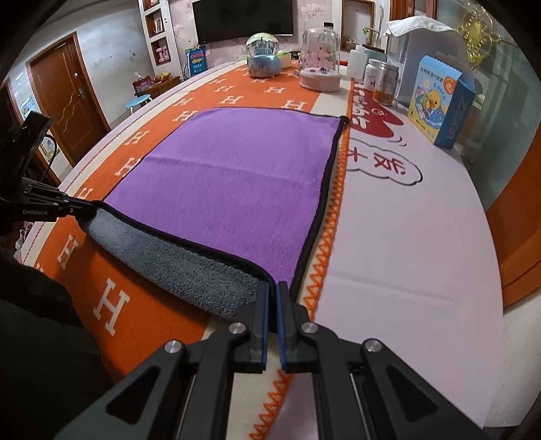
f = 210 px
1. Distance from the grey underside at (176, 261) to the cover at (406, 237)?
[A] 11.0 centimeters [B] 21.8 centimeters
B
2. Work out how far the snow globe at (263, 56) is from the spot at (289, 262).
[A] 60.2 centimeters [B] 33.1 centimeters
A
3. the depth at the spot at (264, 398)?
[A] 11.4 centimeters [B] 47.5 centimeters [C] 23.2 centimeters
A
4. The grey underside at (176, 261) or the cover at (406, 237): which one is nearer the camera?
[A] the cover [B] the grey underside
B
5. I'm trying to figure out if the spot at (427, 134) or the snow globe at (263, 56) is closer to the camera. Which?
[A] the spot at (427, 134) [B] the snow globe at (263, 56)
A
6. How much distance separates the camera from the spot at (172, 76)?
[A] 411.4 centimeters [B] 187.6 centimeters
B
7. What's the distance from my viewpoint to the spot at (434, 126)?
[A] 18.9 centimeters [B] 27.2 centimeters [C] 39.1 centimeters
B
